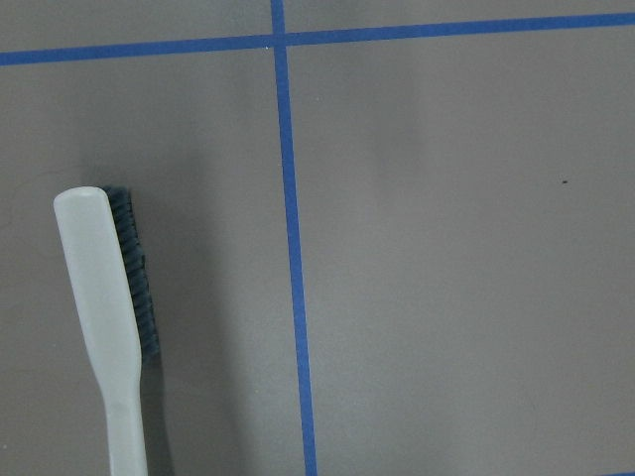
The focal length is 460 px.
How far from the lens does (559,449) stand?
0.398m

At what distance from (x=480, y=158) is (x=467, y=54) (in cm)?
8.5

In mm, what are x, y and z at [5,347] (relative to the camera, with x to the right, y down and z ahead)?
(-260, 92, 380)

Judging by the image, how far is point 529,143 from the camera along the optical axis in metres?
0.378

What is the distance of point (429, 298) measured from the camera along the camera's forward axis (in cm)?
38.6

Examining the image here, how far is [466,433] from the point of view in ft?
1.296

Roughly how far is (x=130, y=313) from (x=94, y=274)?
0.038 metres

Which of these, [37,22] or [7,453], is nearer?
[37,22]

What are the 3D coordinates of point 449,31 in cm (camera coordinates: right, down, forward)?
(10.6, -16.6, 36.9)

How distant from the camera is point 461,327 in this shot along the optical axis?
388 millimetres

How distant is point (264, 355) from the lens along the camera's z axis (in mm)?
386

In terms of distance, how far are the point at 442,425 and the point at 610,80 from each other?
32.1 centimetres

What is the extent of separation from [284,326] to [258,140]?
0.510 ft

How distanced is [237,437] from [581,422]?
0.977ft

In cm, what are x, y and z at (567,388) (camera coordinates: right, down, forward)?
(21.4, 13.1, 39.5)

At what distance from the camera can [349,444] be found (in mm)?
393

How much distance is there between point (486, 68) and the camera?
0.373 m

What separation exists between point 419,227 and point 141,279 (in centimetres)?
23.2

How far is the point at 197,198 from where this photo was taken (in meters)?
0.375
